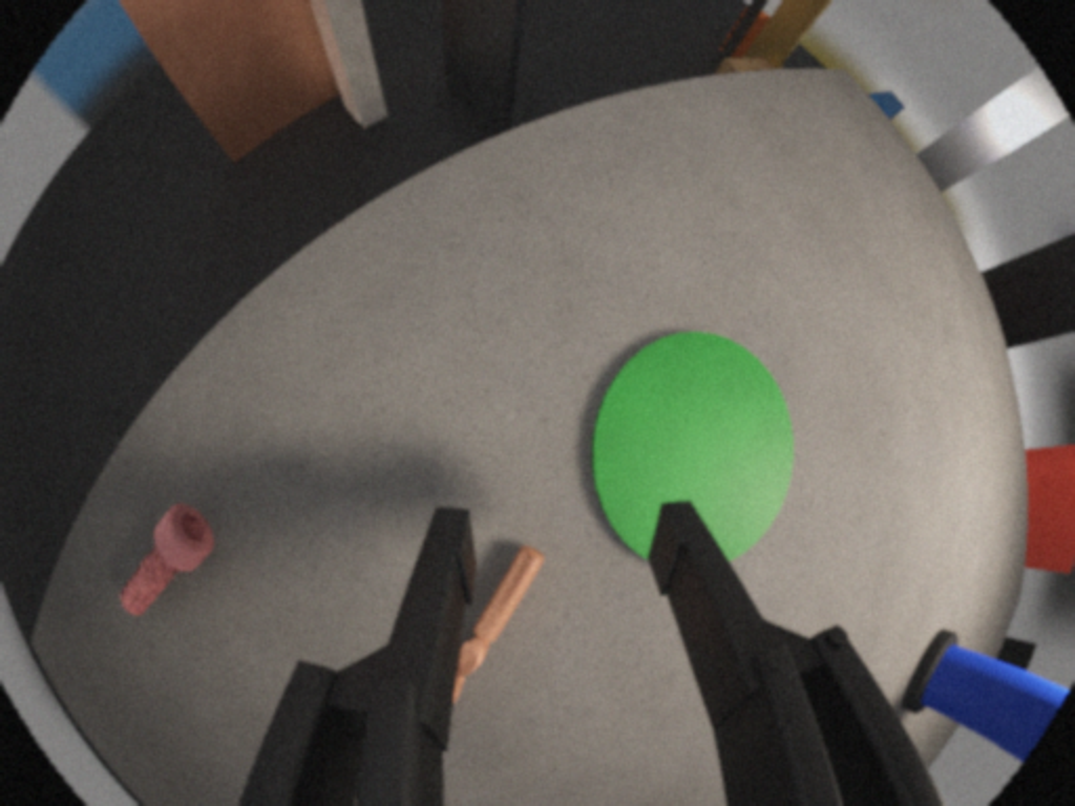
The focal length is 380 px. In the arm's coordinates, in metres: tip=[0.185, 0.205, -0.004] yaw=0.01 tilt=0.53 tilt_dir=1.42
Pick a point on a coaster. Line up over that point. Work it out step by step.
Coaster: pixel (693, 441)
Spot straight below the gripper: (544, 511)
Error right in the image ≈ 0.059 m
Error up in the image ≈ 0.023 m
Image right, in the arm's axes = (cos(yaw), sin(yaw)) = (cos(0.01), sin(0.01)) = (1.000, 0.010)
Image up, in the arm's axes = (-sin(yaw), cos(yaw)) = (-0.010, 1.000)
Move = error right × image right + error up × image up = 0.059 × (1.000, 0.010) + 0.023 × (-0.010, 1.000) = (0.059, 0.024) m
New position = tip + move = (0.185, 0.205) + (0.059, 0.024) = (0.244, 0.229) m
Distance to move = √(0.059² + 0.024²) = 0.064 m
Lined up before moving (within 0.02 m)? 0.064 ≥ 0.02, so no
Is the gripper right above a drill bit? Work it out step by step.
Drill bit: pixel (498, 611)
Spot straight below the gripper: (544, 511)
Error right in the image ≈ -0.017 m
Error up in the image ≈ -0.035 m
Image right, in the arm's axes = (cos(yaw), sin(yaw)) = (cos(0.01), sin(0.01)) = (1.000, 0.010)
Image up, in the arm's axes = (-sin(yaw), cos(yaw)) = (-0.010, 1.000)
Move = error right × image right + error up × image up = -0.017 × (1.000, 0.010) + (-0.035) × (-0.010, 1.000) = (-0.017, -0.035) m
New position = tip + move = (0.185, 0.205) + (-0.017, -0.035) = (0.168, 0.170) m
Distance to move = √((-0.017)² + (-0.035)²) = 0.039 m
Lined up (within 0.02 m)? 0.039 ≥ 0.02, so no
